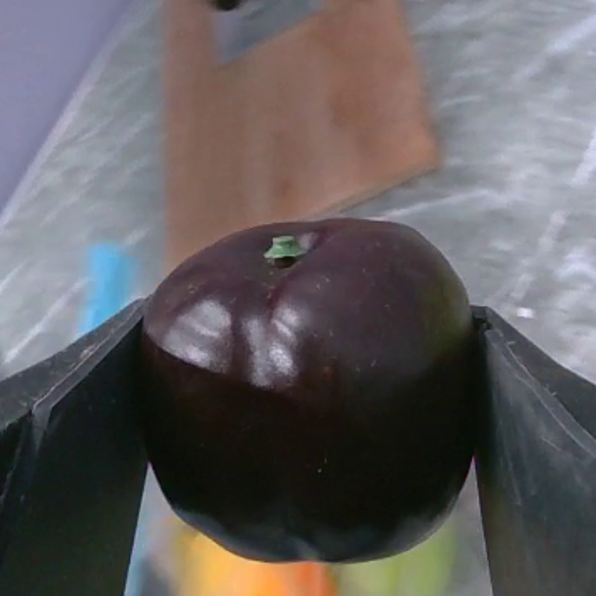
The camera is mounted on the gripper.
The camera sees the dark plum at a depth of 4 inches.
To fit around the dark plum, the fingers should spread 2 inches.
